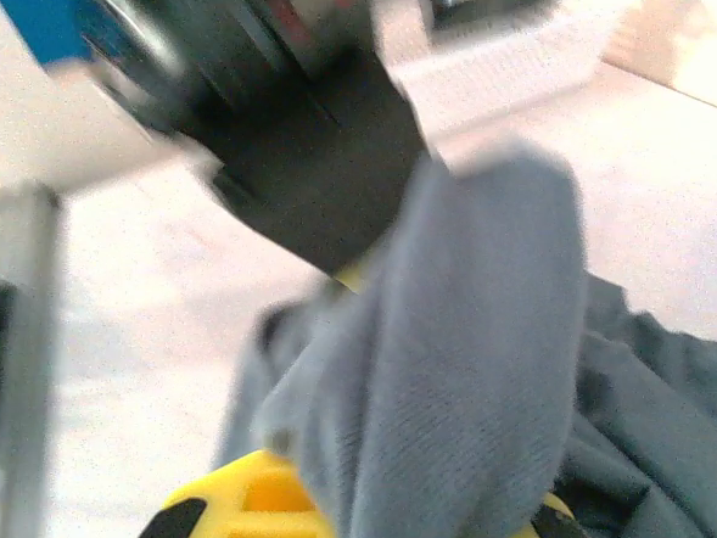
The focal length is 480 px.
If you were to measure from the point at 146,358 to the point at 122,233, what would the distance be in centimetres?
19.3

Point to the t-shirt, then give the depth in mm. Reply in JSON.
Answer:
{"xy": [481, 349], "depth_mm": 66}

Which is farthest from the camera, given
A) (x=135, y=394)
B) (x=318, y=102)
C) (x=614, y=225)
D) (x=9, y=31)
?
(x=9, y=31)

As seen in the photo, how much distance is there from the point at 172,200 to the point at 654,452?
1.677 ft

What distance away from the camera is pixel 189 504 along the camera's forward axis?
0.204 feet

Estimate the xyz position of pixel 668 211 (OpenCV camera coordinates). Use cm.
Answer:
(26.9, -5.0, 41.2)

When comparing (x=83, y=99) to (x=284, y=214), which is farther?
(x=83, y=99)

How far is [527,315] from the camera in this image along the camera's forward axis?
7.0cm

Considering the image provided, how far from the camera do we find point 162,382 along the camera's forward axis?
369 millimetres

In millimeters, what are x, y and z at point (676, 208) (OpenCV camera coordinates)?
(276, -52, 413)

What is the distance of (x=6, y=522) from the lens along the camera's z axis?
12.06 inches

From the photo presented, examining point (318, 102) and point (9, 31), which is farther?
point (9, 31)

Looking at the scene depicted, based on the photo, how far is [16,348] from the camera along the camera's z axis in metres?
0.42

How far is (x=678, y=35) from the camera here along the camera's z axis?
52.2 cm

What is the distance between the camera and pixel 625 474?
0.736ft

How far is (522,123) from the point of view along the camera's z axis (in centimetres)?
54.6

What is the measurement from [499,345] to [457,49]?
45.6cm
